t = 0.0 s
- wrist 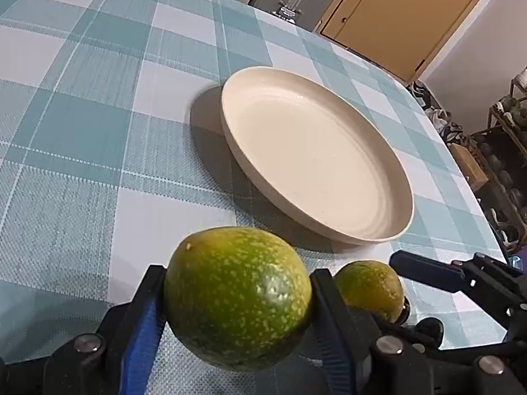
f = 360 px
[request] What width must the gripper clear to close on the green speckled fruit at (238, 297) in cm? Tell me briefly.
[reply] About 4.6cm across.
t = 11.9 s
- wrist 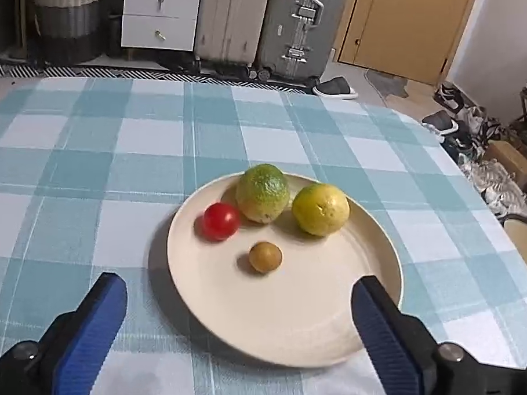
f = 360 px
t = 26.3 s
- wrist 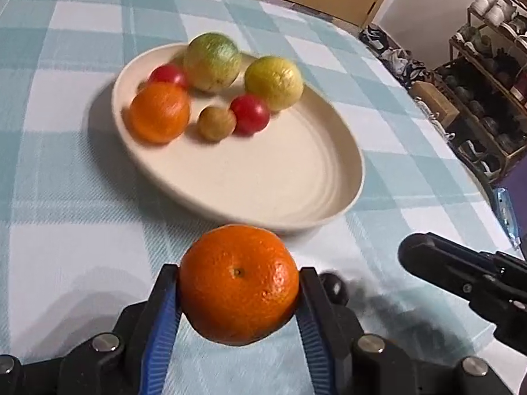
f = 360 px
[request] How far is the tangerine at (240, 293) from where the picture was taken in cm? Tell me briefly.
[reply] Roughly 10.4cm.
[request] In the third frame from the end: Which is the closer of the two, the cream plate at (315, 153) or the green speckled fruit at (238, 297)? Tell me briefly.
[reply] The green speckled fruit, by the look of it.
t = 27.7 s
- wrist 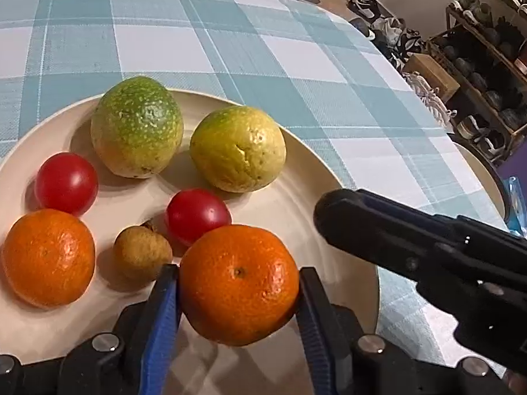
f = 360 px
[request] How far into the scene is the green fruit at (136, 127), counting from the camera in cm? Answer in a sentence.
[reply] I'd estimate 16.0cm.
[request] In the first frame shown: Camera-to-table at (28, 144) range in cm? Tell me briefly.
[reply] About 19.4cm from the camera.
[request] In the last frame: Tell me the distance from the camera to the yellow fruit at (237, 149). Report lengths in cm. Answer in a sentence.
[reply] It's about 17.4cm away.
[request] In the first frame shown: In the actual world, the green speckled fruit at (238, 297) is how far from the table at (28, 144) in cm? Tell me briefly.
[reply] roughly 17.4cm
